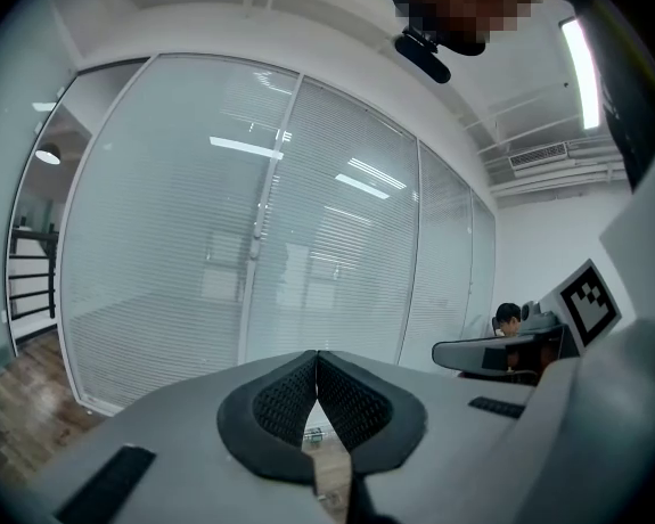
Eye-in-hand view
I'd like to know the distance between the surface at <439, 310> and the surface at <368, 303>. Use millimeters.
Somewhere around 894 mm.

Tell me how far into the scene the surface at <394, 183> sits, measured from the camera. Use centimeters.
The camera is 118.6 cm from the surface at <394, 183>.

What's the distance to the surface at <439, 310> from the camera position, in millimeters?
1440 mm from the camera.

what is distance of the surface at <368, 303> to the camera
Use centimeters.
It's 106.4 cm away.

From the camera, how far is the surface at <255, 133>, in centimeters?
It's 75.5 cm away.

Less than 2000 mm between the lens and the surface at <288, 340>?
Yes

